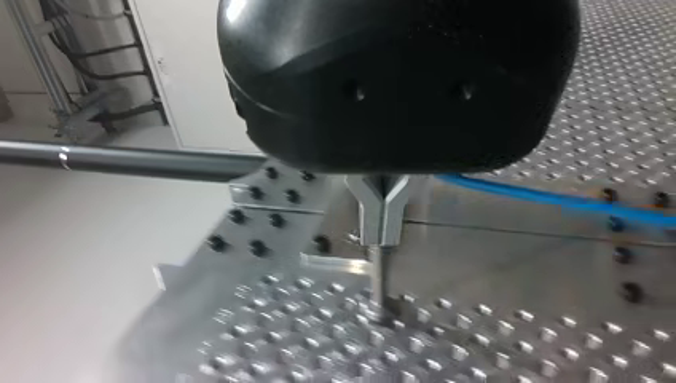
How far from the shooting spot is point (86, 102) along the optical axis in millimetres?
2011

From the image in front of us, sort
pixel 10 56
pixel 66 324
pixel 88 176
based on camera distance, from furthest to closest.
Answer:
pixel 10 56
pixel 88 176
pixel 66 324

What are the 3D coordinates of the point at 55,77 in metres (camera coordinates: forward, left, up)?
(1.945, 1.148, 0.500)

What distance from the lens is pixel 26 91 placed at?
222.8 cm

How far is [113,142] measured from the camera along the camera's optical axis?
207.4 cm

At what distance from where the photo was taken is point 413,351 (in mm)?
234

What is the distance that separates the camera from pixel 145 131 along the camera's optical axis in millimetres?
2133

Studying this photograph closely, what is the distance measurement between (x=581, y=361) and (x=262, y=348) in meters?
0.150

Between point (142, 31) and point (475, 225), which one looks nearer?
point (475, 225)

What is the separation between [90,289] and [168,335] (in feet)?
4.223

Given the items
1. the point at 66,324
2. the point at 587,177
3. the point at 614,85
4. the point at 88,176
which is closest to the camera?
the point at 587,177

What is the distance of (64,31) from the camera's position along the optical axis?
193.6 centimetres

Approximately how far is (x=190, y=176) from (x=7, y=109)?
2.423 metres

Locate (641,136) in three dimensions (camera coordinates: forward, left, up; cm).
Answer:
(38.3, -23.5, 5.2)

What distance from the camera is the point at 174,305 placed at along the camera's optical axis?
27.6cm

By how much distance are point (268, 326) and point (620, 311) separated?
0.584 feet

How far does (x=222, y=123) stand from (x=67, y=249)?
682 millimetres

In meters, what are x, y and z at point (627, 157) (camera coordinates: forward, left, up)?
(0.360, -0.211, 0.033)

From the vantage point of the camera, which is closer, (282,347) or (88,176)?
(282,347)

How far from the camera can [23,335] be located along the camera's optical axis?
4.109 feet

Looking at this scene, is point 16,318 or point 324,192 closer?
point 324,192

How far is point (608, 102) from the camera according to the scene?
437 millimetres

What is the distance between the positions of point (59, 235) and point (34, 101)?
996mm
